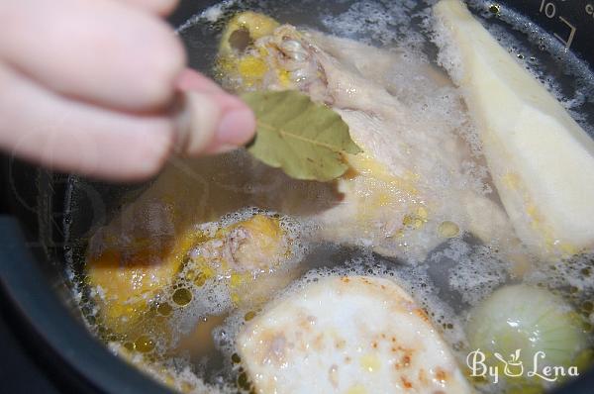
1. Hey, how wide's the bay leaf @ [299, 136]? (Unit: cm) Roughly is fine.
Somewhere near 3 cm.
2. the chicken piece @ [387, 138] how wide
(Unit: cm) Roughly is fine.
My estimate is 9 cm.
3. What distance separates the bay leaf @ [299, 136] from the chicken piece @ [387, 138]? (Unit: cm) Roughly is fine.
Roughly 9 cm.
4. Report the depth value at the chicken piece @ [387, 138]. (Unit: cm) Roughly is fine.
It's roughly 46 cm from the lens.
